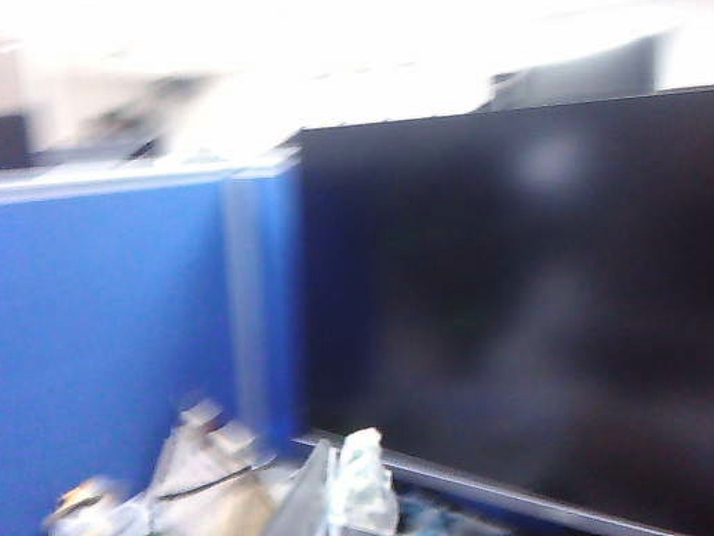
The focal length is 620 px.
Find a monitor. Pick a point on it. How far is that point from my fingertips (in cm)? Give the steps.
Where the fingertips would meet: at (336, 447), depth ≈ 9.6 cm
Monitor: at (567, 303), depth ≈ 51.5 cm
Ahead = object depth - fingertip depth = 51.5 - 9.6 = 41.9 cm
Right of the fingertips ≈ 15.0 cm
Down from the fingertips ≈ 4.5 cm
Total distance = √(ahead² + right² + down²) = √(41.9² + 15.0² + 4.5²) = 44.7 cm
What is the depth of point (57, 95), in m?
3.543
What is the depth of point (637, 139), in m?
0.464
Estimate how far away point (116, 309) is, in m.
0.791
